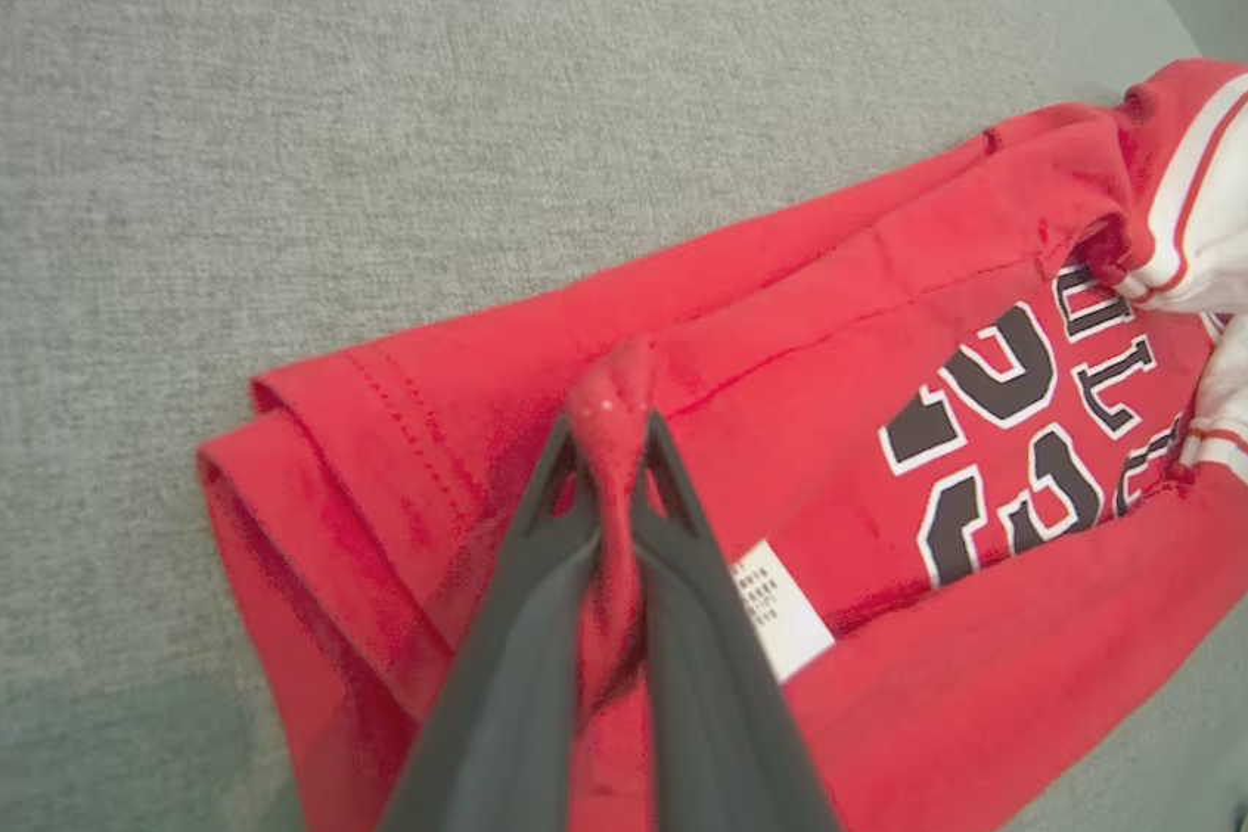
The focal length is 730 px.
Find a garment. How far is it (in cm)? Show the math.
Location: (782, 328)
Edge pixels: (783, 211), (994, 828)
Apparent span = sqrt((994 - 783)**2 + (828 - 211)**2) = 652 px
Real span ~ 15.2 cm
Depth = focal length * real span / apparent span = 730 * 15.2 / 652 = 17.0 cm
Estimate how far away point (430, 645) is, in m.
0.111
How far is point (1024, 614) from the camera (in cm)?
17.9
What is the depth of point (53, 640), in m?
0.092
